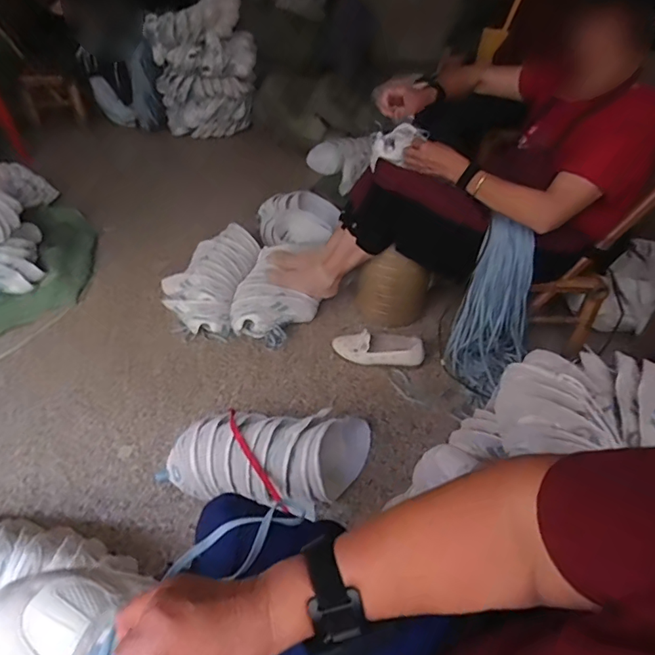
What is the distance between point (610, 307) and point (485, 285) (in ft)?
1.312

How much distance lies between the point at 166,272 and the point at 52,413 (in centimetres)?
59.2

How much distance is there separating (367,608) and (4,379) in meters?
1.183

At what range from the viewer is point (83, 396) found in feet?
3.762

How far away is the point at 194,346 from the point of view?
4.269 feet

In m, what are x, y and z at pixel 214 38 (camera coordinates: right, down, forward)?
(-0.543, -1.387, 2.295)

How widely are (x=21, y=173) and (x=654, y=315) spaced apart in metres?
2.187

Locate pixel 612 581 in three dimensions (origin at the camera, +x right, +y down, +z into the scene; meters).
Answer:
(0.159, 0.142, 0.267)

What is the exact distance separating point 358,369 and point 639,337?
73.2cm

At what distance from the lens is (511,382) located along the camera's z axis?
31.72 inches

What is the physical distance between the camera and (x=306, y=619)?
0.320 m

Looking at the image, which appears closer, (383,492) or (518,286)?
(383,492)

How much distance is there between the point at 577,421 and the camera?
764mm

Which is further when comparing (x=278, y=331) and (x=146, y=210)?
(x=146, y=210)

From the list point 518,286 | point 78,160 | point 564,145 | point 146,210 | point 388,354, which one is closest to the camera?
point 564,145

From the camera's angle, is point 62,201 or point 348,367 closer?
point 348,367

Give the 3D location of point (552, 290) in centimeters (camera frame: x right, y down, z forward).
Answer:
(54.1, -8.9, 114.9)

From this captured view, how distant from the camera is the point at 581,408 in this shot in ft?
2.580

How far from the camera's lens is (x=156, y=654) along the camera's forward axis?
12.05 inches

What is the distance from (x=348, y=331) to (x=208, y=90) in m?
1.717

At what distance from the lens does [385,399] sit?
3.832ft

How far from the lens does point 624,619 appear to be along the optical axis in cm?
23.4

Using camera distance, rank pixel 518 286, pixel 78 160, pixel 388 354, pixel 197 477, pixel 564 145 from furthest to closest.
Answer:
1. pixel 78 160
2. pixel 388 354
3. pixel 518 286
4. pixel 564 145
5. pixel 197 477
